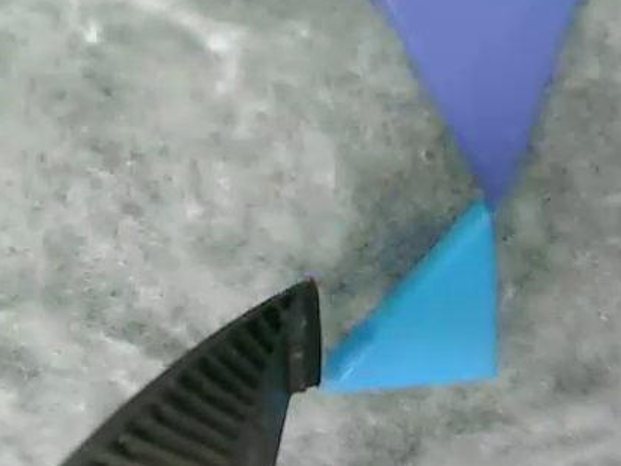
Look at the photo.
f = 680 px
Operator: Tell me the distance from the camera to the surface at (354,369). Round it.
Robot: 13 cm
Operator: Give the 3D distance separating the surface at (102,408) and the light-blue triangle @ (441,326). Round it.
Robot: 7 cm
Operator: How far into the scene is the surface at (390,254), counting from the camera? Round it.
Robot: 12 cm
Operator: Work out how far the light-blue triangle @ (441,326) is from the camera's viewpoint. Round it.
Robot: 12 cm
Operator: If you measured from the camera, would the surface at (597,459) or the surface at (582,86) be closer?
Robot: the surface at (582,86)
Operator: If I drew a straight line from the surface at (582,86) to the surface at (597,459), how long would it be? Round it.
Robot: 8 cm
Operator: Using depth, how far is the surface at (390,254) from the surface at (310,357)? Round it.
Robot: 2 cm
